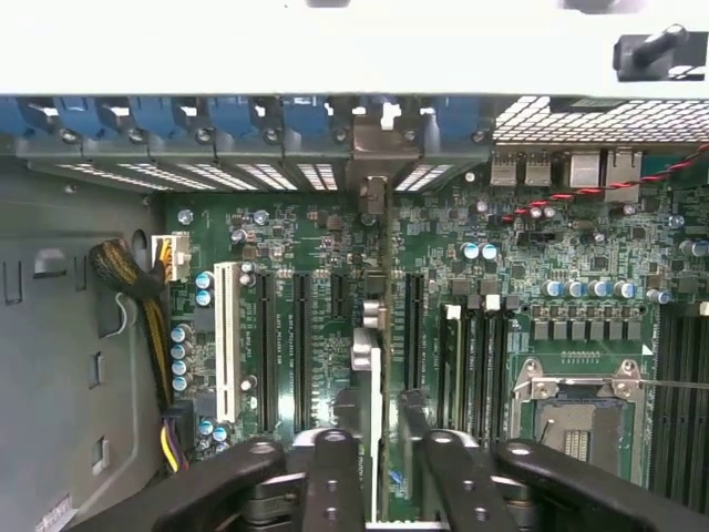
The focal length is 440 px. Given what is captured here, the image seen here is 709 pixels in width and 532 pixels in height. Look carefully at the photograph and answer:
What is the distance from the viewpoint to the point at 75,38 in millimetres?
87

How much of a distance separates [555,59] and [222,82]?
68mm

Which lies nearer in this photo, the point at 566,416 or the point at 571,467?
the point at 571,467

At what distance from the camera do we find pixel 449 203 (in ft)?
0.783

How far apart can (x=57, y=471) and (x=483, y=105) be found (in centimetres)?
19.7

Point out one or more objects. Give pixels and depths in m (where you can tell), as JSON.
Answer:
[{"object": "motherboard", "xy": [444, 289], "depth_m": 0.242}, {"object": "gpu", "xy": [370, 422]}]

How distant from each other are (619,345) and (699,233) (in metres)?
0.076

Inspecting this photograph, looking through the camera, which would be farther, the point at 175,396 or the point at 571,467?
the point at 175,396

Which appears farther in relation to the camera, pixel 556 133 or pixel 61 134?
pixel 556 133

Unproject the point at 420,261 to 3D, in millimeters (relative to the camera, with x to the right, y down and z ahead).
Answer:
(37, -6, 241)

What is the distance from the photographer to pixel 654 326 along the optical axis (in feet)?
0.802

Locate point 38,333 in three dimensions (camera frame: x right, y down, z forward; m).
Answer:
(-0.111, 0.022, 0.151)

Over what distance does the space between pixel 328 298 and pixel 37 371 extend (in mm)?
134

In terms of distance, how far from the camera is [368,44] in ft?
0.286

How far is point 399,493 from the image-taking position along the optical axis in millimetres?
251

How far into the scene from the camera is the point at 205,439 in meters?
0.242

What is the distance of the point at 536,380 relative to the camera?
241 millimetres

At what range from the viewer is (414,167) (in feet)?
0.491
